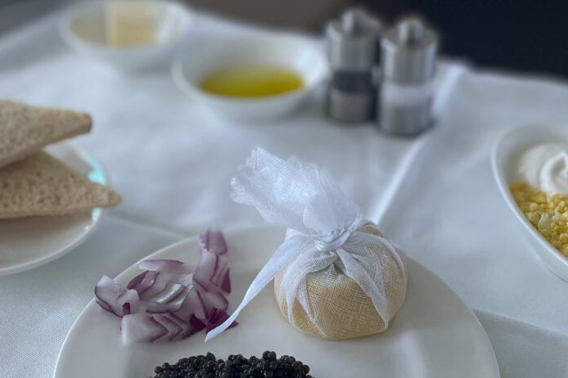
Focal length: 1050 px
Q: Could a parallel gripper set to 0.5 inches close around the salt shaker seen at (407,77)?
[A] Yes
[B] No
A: B
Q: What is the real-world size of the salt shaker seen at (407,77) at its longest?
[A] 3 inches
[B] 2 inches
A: A
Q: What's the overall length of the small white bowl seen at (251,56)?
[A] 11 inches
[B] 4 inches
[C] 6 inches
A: B
